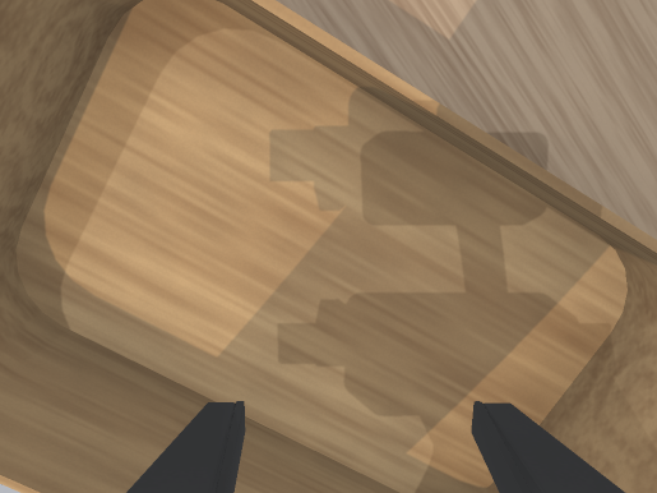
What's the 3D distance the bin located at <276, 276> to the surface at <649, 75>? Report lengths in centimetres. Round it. I'd say 15 centimetres.
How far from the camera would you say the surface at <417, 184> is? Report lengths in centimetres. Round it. 22 centimetres from the camera.
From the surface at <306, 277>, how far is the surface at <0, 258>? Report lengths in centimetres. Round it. Best guess: 11 centimetres.
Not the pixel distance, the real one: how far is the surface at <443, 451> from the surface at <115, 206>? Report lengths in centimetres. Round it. Straight line: 17 centimetres.
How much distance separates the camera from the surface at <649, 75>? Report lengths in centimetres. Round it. The camera is 22 centimetres from the surface at <649, 75>.
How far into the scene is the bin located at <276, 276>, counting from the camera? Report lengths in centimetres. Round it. Roughly 23 centimetres from the viewpoint.
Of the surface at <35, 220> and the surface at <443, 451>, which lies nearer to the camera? Going with the surface at <35, 220>.
